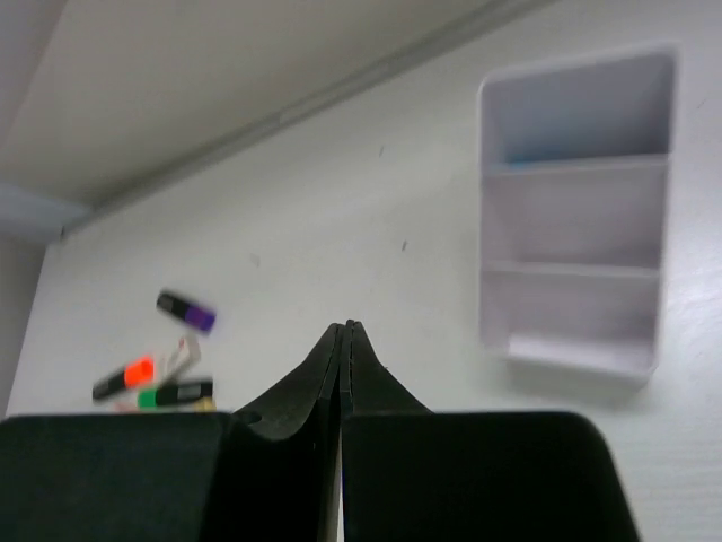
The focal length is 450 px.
How far does the white container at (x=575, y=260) sit from the gripper fingertips?
223 mm
